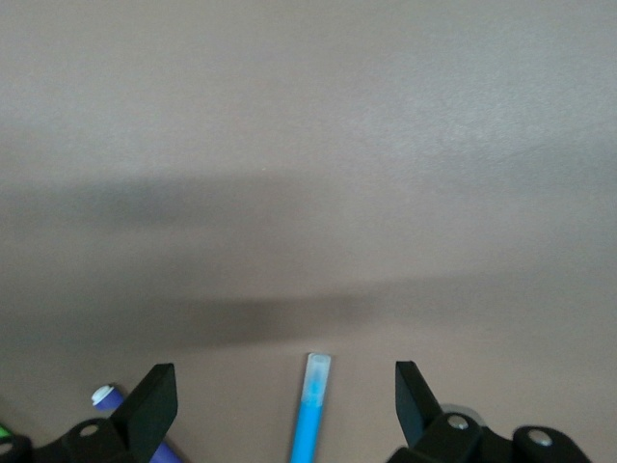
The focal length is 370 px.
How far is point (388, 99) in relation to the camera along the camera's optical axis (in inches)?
9.00

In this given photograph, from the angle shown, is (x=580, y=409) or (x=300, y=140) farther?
(x=580, y=409)

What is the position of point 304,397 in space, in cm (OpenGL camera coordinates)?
(-0.5, -11.6, -26.1)

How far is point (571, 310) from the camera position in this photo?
0.825 ft

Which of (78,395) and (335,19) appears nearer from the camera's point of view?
(335,19)

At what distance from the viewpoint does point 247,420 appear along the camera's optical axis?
27.1cm

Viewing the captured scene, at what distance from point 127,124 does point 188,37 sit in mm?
66

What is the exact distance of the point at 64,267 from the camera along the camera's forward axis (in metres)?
0.252

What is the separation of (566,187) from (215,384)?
27.1 centimetres

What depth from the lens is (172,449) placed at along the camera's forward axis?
27.6 cm

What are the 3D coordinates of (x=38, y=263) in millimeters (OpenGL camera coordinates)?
(-186, -21, -252)

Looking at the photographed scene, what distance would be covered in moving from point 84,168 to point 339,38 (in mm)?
181

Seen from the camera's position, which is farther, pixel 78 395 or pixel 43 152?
pixel 78 395

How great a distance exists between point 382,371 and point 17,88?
0.989 ft

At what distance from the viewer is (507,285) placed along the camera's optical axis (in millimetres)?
249

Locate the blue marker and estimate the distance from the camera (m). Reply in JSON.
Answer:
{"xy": [310, 410], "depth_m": 0.261}

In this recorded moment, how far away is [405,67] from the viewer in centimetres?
22.5

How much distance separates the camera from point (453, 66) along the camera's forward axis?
0.736ft
